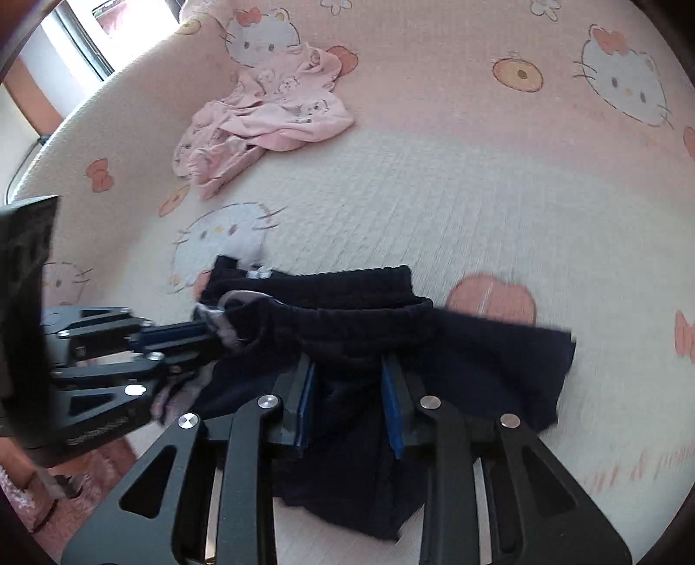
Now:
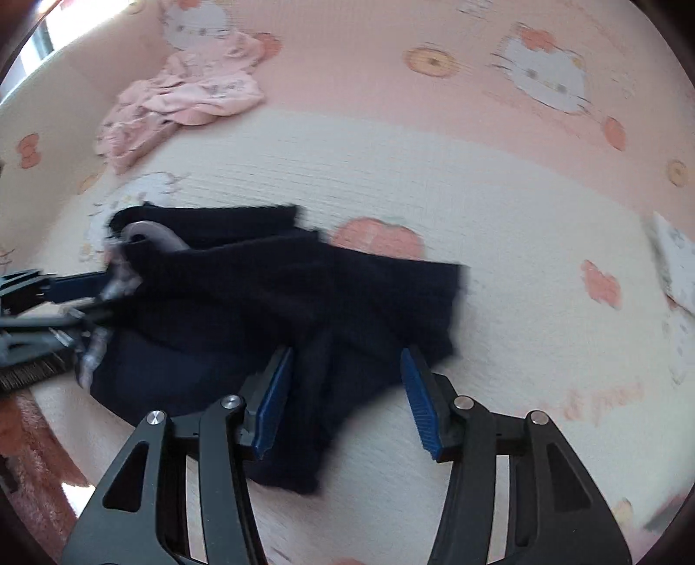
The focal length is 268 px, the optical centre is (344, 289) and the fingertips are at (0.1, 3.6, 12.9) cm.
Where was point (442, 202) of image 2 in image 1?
[547, 249]
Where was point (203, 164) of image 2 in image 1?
[299, 197]
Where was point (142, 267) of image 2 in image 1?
[242, 323]
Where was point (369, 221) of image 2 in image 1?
[484, 277]
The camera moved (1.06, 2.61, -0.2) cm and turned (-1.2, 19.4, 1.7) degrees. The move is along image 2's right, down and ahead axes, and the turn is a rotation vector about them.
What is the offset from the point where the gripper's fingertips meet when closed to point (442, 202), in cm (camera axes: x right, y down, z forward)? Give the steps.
In image 1: (547, 249)
Lens distortion: significant, but it mostly cancels in the depth
Corrected for the turn = (547, 249) rotated by (1.2, -19.4, -1.7) degrees = (429, 246)
Shift in y = 246 - 202 = 44 px
Pixels from centre = 246 - 289 = -43 px
Depth = (focal length · move down - pixels from centre · move ahead) / shift = (268 · 2.61 - (-43) · (-0.2)) / 44 = (699.48 - 8.6) / 44 = 690.88 / 44 = 15.7 cm
Right of the camera ≈ 6.2 cm
Down from the camera ≈ -5.6 cm
Offset = (right, down, depth) - fingertips = (6.2, -5.6, 15.7) - (0.1, 3.6, 12.9) = (6.1, -9.2, 2.8) cm
If I closed now, would that point be between the fingertips? no
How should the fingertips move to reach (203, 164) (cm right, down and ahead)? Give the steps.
In image 1: (299, 197)
Lens distortion: too large to triangulate
Estimated depth ≈ 17.7 cm
Right of the camera ≈ -11.3 cm
Down from the camera ≈ -10.1 cm
Offset = (right, down, depth) - fingertips = (-11.3, -10.1, 17.7) - (0.1, 3.6, 12.9) = (-11.4, -13.7, 4.8) cm
If I closed now, would that point be between the fingertips? no
